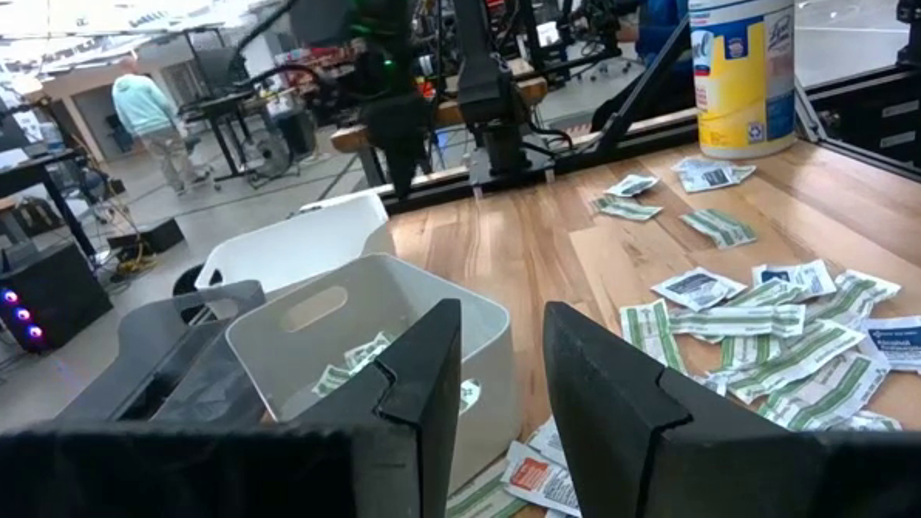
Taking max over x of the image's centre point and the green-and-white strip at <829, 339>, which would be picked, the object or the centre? the object
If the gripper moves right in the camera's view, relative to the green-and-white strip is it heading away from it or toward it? toward it
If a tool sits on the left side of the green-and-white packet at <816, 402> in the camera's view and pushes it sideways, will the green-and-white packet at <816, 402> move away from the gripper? yes
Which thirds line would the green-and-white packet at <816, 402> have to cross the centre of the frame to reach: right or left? left
